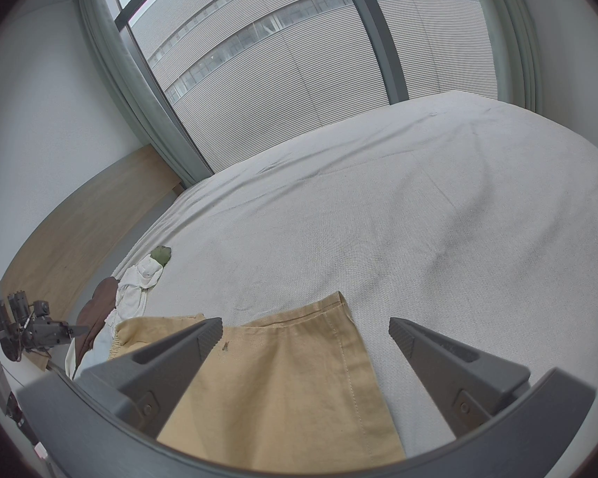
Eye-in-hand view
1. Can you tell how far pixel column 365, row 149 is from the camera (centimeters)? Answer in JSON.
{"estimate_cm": 40.6}
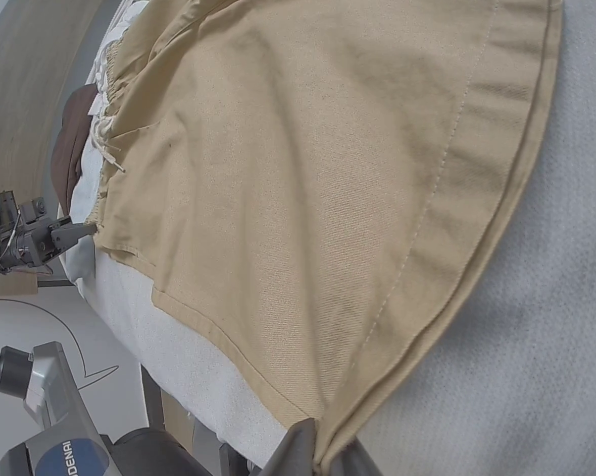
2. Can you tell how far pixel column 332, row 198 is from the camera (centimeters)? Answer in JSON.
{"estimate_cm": 10.3}
